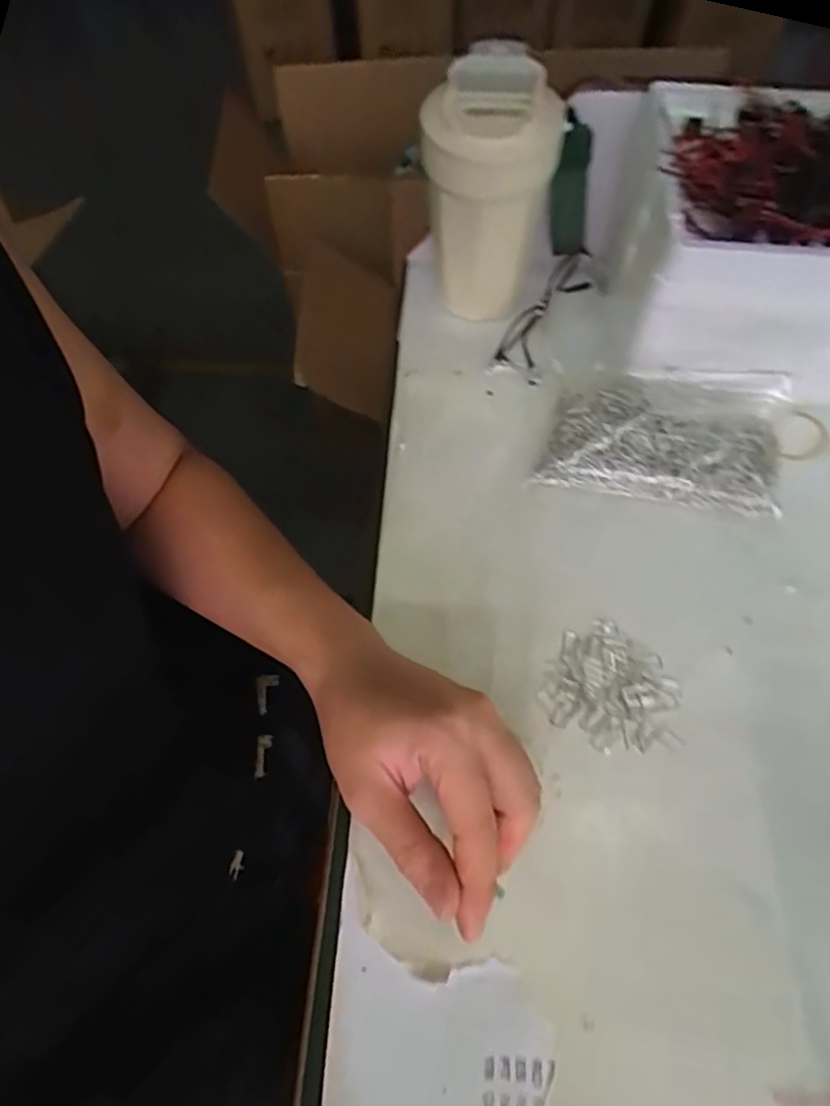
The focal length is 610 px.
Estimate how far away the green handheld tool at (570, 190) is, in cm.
43.0
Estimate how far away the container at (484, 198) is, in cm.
42.8
